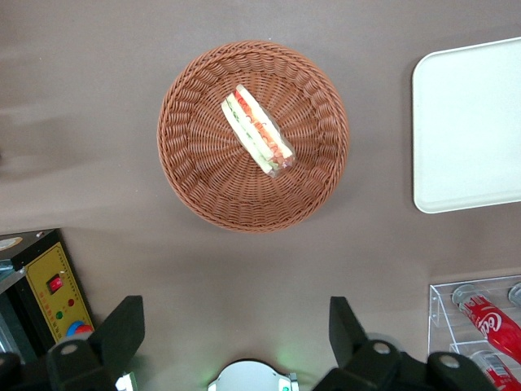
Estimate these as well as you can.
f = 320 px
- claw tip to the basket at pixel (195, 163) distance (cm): 41.2
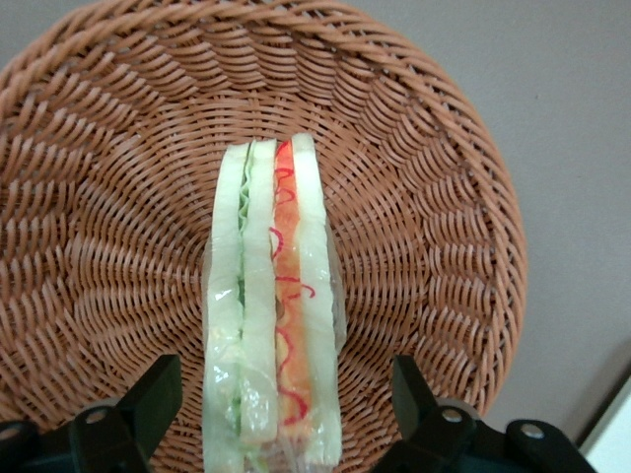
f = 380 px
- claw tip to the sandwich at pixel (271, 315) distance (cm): 3.0
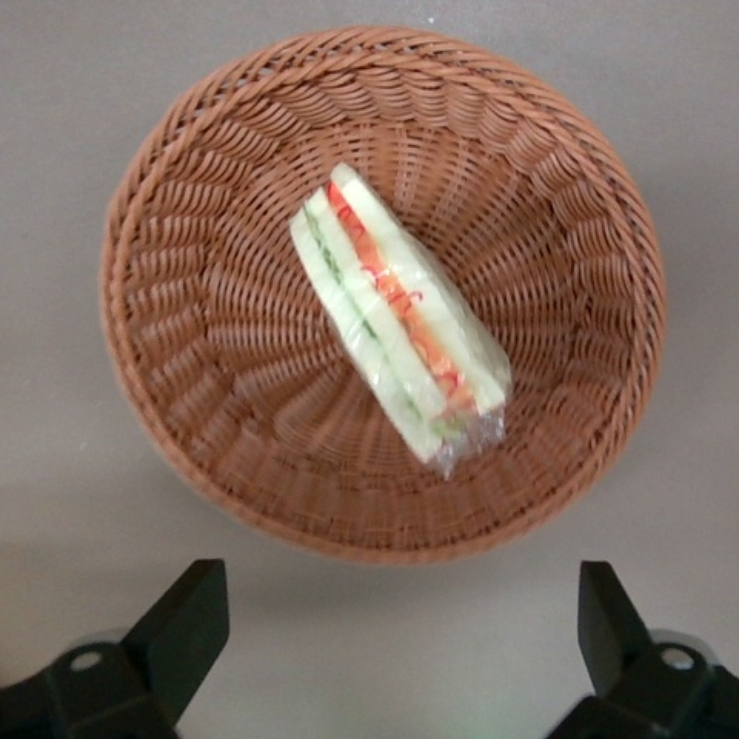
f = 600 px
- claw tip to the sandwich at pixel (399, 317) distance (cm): 13.0
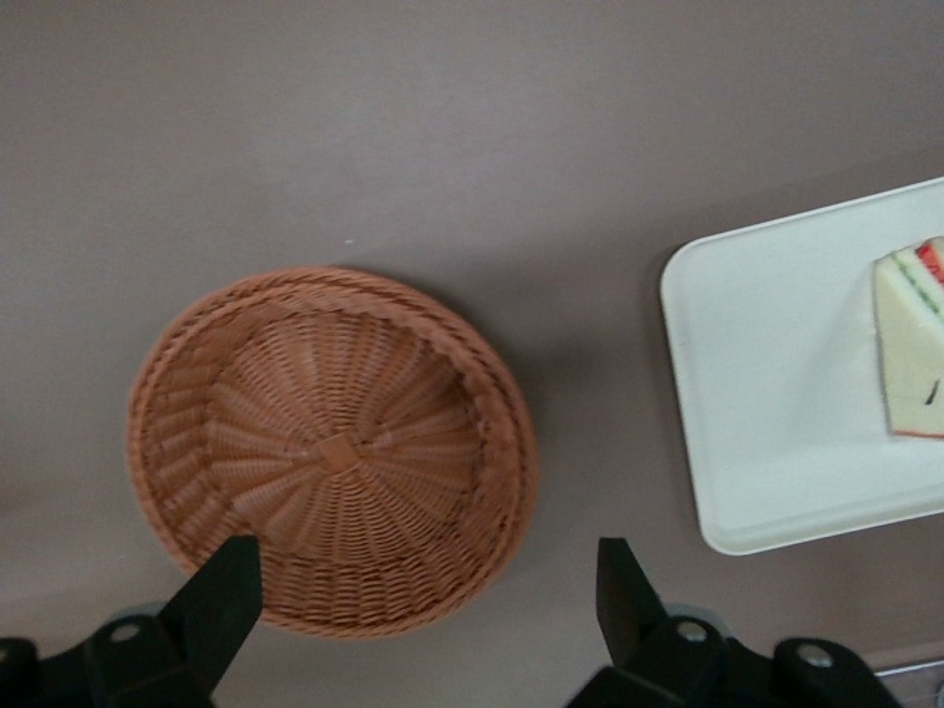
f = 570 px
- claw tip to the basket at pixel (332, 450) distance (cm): 30.9
